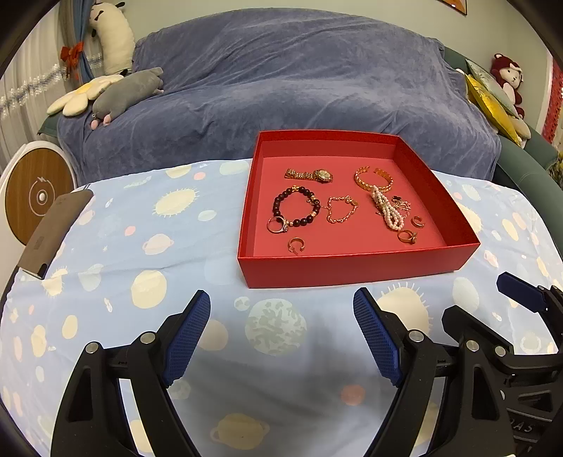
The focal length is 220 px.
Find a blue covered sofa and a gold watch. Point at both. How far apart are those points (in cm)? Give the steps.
Blue covered sofa: pixel (282, 88), depth ~ 68.3 cm
Gold watch: pixel (310, 175), depth ~ 30.5 cm
Offset in the image plane ~ 47.0 cm
Depth offset = 68.3 - 30.5 = 37.8 cm
Distance = sqrt(offset in the image plane**2 + depth offset**2) = sqrt(47.0**2 + 37.8**2) = 60.3 cm
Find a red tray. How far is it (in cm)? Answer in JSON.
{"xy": [352, 271], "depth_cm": 17.6}
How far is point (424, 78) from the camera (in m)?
0.774
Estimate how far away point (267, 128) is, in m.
0.676
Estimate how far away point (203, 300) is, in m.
0.099
